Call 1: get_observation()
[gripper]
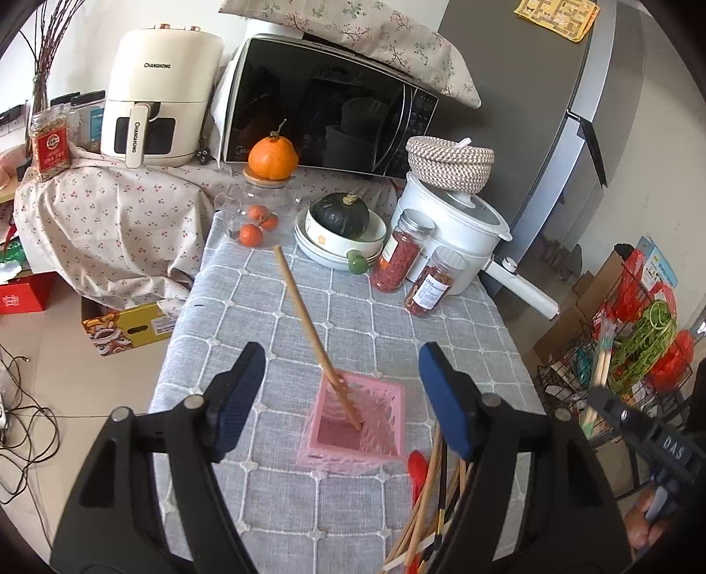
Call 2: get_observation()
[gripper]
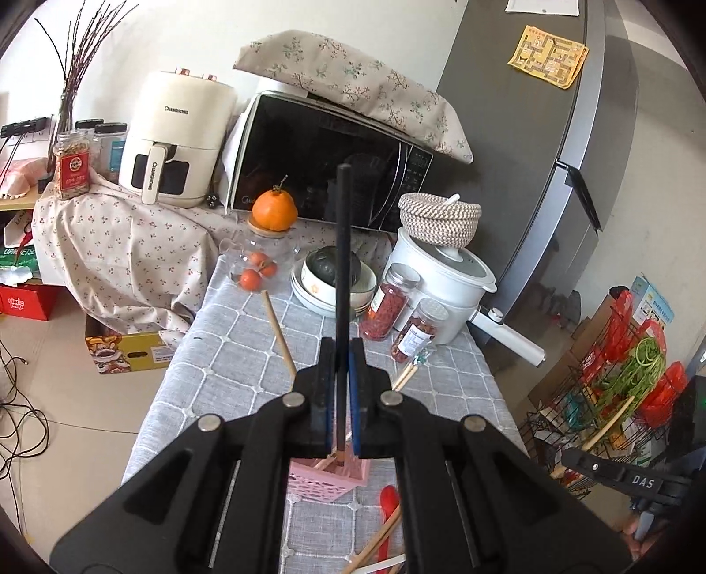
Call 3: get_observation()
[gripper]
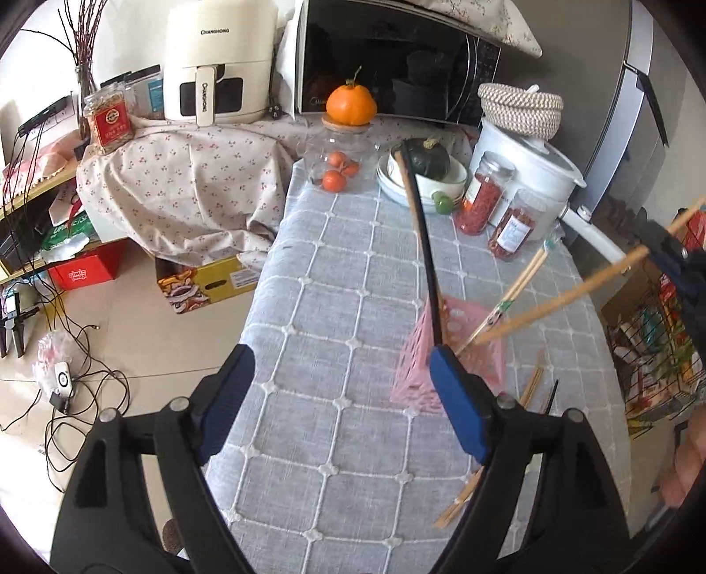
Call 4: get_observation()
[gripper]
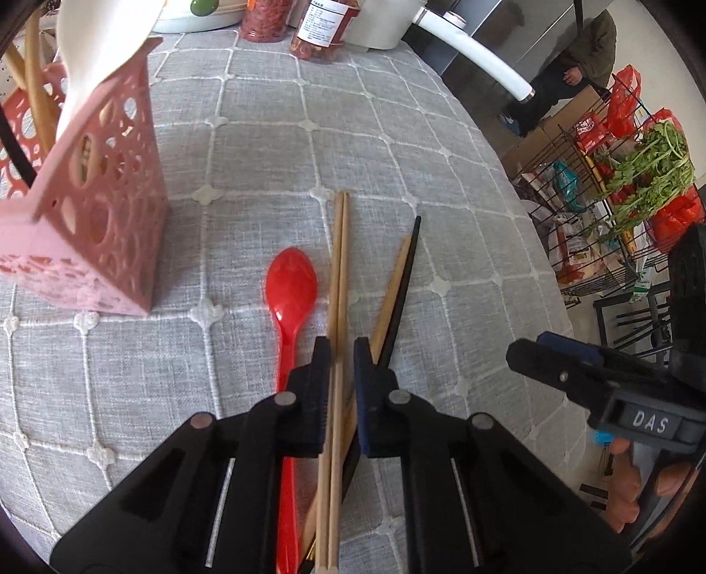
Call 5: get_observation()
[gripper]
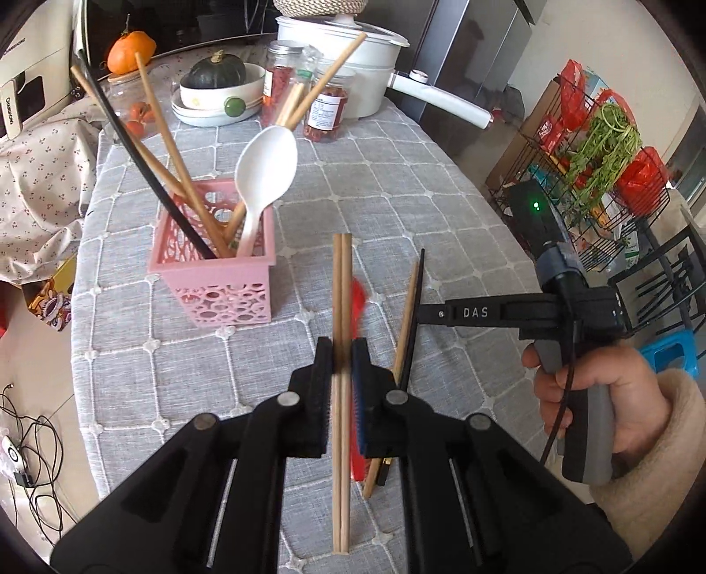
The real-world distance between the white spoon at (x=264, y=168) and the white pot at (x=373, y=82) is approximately 0.357 metres.
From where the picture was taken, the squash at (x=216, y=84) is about 0.305 metres away.
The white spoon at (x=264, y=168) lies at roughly 0.145 metres from the camera.
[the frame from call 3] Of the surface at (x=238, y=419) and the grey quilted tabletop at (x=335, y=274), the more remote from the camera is the grey quilted tabletop at (x=335, y=274).
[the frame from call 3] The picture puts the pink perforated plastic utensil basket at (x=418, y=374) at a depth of 0.187 metres.
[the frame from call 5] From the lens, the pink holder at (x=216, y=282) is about 0.156 metres away.
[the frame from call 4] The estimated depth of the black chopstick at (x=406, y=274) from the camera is 0.166 metres.
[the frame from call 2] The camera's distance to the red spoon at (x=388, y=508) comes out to 0.227 metres.
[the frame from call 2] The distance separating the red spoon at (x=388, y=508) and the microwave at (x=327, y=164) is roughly 0.601 metres.
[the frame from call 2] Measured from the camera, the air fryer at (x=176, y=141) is 0.415 metres away.
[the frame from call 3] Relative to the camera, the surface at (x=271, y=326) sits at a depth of 0.293 metres.
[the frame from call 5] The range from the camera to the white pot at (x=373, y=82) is 0.367 metres.
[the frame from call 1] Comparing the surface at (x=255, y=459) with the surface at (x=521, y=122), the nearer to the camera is the surface at (x=255, y=459).
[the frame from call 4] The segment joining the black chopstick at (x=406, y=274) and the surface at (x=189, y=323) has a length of 0.127 metres.
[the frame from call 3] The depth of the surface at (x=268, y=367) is 0.261 metres.
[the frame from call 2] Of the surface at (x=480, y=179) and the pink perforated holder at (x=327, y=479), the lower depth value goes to the pink perforated holder at (x=327, y=479).
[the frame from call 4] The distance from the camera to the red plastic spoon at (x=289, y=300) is 0.130 metres.
